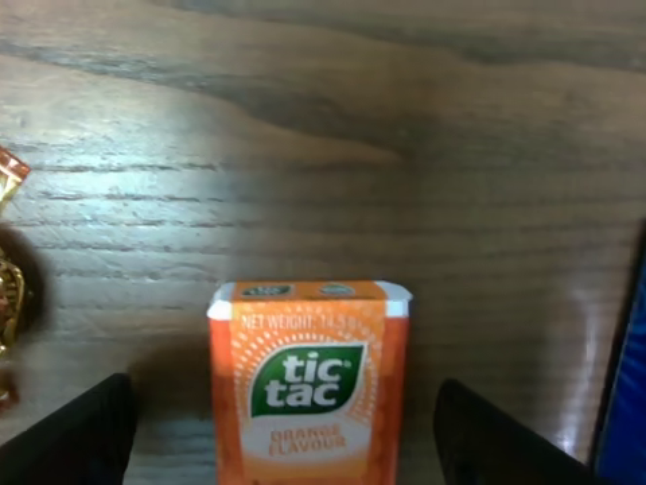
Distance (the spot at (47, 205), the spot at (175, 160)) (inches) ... 1.1
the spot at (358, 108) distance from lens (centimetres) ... 9.5
